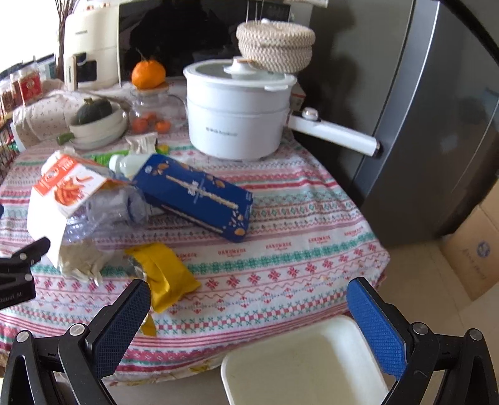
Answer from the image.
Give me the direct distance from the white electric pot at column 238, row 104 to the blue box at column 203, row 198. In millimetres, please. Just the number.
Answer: 179
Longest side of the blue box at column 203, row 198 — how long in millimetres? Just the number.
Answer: 175
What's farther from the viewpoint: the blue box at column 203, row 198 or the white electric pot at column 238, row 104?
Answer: white electric pot
